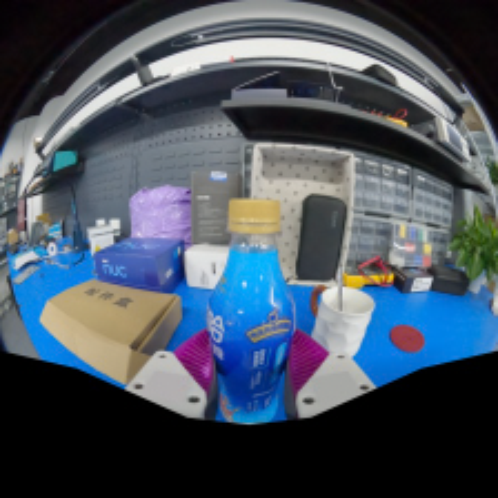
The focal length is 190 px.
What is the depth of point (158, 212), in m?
0.507
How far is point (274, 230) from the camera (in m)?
0.100
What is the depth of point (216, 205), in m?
0.499
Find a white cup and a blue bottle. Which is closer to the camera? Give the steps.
White cup: at (336, 330), depth ≈ 21.5 cm
Blue bottle: at (252, 310), depth ≈ 9.0 cm
Compare the depths: 9.0 < 21.5
Closer to the camera: blue bottle
